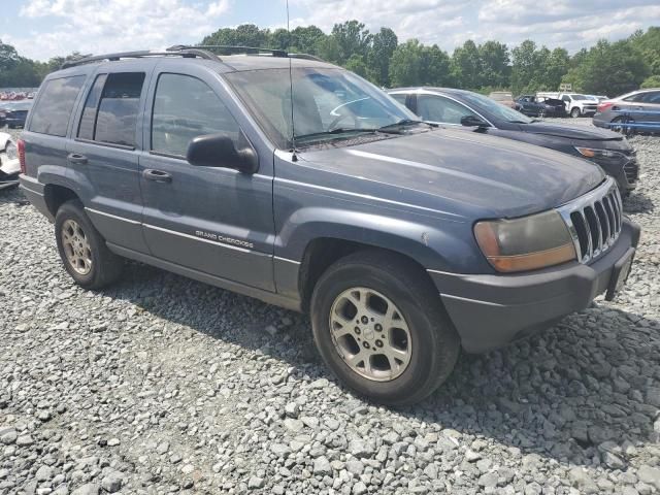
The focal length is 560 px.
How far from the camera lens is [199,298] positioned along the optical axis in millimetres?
4609

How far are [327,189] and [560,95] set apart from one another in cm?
3495

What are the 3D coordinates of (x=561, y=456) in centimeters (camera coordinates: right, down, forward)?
(110, 100, 266)

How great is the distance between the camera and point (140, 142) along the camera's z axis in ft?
13.0

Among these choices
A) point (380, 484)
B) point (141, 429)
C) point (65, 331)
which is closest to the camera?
point (380, 484)

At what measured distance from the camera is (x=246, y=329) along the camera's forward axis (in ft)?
13.3

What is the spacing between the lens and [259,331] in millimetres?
3990

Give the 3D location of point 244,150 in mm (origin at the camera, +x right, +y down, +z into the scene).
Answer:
(-499, -572, 3270)

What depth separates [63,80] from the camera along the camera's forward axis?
488 centimetres

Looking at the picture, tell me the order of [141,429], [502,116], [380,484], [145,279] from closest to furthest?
[380,484] → [141,429] → [145,279] → [502,116]

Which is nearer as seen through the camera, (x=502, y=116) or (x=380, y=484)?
(x=380, y=484)

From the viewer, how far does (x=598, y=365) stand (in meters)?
3.30

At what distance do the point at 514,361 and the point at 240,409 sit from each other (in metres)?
1.66

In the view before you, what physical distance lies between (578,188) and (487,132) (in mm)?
4180

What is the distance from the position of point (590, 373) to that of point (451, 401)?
0.86 m

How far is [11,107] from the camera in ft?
76.7

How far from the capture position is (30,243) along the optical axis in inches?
257

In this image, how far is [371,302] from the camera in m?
3.01

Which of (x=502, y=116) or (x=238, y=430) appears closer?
(x=238, y=430)

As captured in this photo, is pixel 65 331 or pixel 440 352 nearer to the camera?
pixel 440 352

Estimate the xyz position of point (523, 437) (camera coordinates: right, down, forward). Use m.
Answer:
(0.97, 0.95, 2.79)

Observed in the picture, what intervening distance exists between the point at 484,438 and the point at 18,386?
9.40 feet

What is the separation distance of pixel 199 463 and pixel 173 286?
2.38 m
